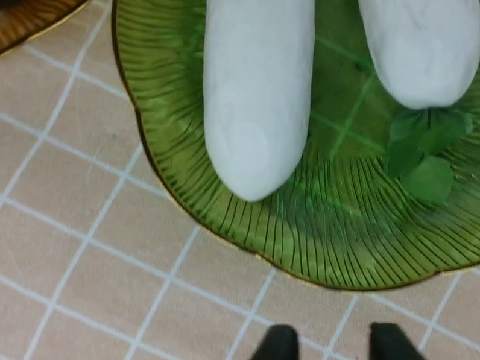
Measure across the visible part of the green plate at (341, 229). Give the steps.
Real size ≈ 14.4 cm
Edge pixels: (365, 39), (365, 290)
Apparent size = 290 − 39 = 251 px
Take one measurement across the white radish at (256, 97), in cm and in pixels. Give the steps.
Real size ≈ 5.2 cm
Edge pixels: (204, 97), (310, 99)
Apparent size = √((310 − 204)² + (99 − 97)²) = 106 px
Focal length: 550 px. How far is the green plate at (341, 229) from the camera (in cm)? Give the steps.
Depth = focal length × real size / apparent size = 550 × 14.4 / 251 = 31.6 cm
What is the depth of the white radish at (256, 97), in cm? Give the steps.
Depth = focal length × real size / apparent size = 550 × 5.2 / 106 = 27.0 cm
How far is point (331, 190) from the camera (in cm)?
31.3
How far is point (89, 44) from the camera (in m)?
0.299
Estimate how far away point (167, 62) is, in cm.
28.9
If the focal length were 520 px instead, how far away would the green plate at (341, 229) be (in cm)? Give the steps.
Depth = focal length × real size / apparent size = 520 × 14.4 / 251 = 29.8 cm
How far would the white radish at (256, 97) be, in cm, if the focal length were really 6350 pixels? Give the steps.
Depth = focal length × real size / apparent size = 6350 × 5.2 / 106 = 311.5 cm
